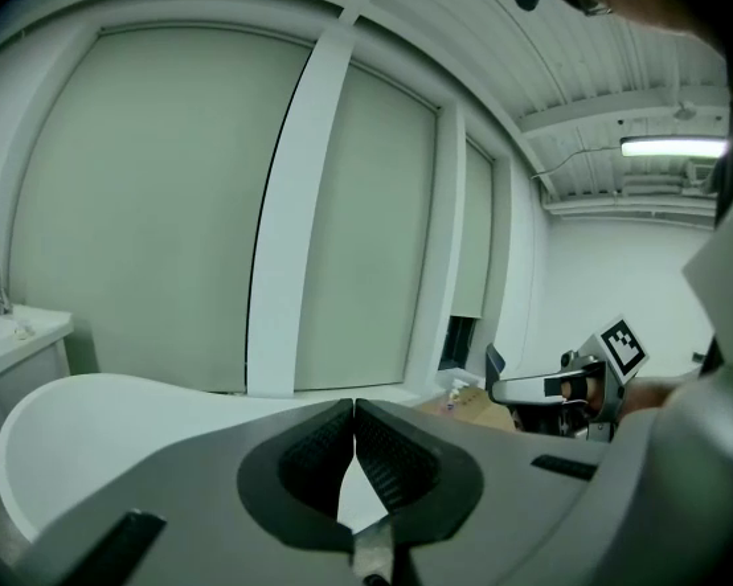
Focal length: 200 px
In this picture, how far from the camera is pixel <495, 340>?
About 5.6 feet.

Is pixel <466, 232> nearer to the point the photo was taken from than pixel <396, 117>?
No.

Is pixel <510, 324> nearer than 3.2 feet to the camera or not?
No.

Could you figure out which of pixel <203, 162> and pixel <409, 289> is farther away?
Pixel <409, 289> is deeper.

